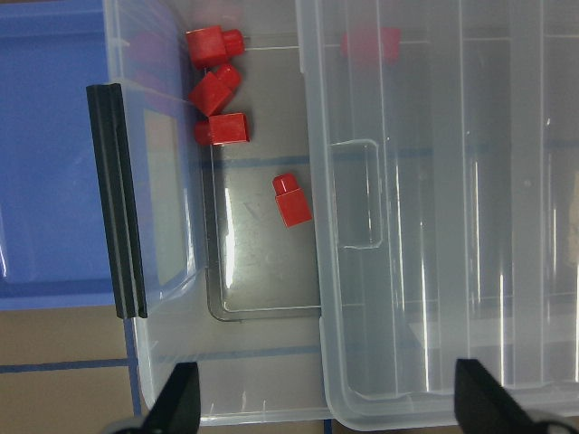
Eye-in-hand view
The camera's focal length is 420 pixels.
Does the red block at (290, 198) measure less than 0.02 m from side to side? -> no
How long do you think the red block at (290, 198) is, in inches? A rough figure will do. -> 2 in
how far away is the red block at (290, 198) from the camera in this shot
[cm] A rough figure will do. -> 46 cm
